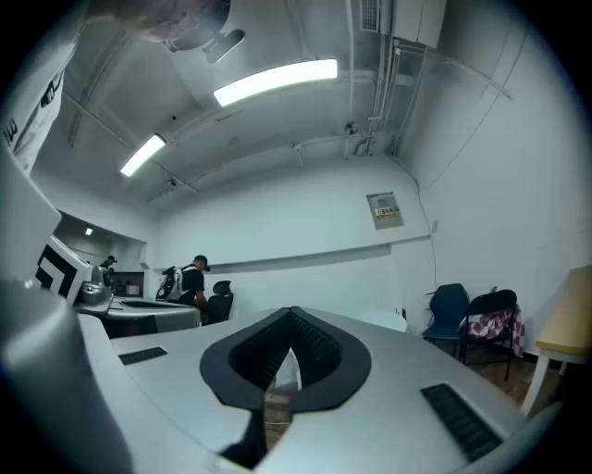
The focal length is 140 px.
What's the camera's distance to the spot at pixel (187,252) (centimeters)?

226.5 cm

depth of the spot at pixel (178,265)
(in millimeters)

2237 mm

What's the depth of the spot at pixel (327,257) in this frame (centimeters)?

190.3 cm

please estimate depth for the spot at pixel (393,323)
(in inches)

29.7 in

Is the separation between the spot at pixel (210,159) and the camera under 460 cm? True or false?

True

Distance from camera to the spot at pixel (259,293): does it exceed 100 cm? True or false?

True

